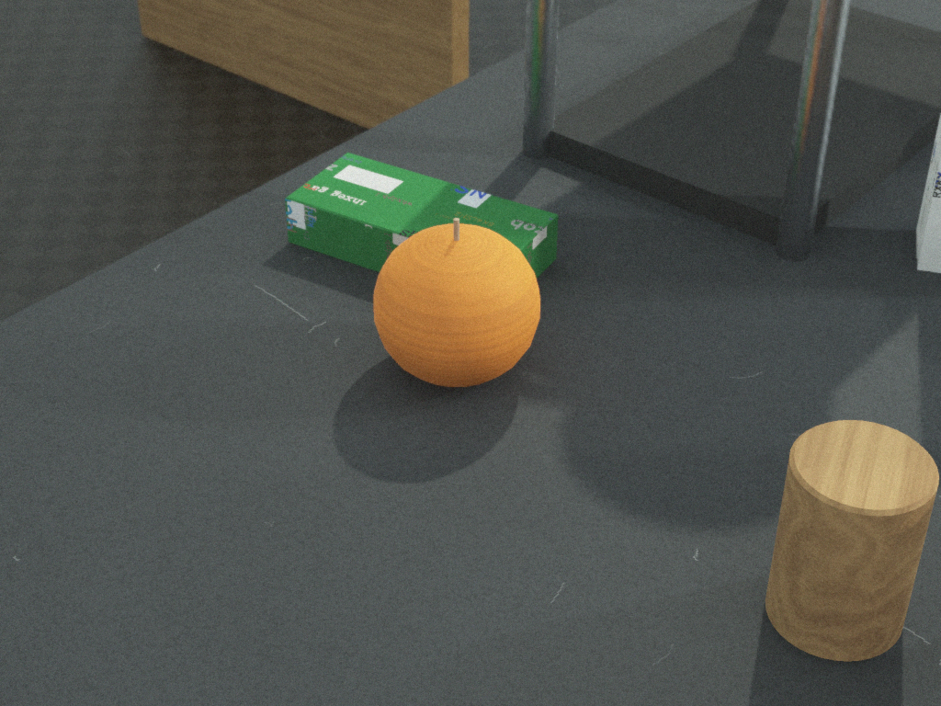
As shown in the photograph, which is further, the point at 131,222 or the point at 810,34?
the point at 131,222

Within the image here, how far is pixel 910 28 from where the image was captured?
3.121 ft

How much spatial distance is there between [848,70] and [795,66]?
32mm

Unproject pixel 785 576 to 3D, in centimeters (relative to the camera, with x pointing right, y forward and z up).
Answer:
(11.3, 53.5, -8.0)

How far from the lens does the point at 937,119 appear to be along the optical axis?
2.811 ft

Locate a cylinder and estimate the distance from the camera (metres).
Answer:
[849,539], 0.505 metres

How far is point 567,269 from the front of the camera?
0.752 meters

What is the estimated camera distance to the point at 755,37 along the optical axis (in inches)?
37.03

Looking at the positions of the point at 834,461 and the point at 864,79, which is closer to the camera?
the point at 834,461

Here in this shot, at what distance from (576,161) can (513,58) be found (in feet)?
0.480

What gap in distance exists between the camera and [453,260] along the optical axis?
0.634m

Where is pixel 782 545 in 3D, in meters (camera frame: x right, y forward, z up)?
(0.112, 0.533, -0.069)

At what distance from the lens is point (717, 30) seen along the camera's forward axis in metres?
0.948

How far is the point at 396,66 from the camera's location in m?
2.394

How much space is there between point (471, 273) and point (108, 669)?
219 millimetres

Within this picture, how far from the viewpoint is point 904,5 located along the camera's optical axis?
1.023 metres

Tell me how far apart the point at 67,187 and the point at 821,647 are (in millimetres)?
2003
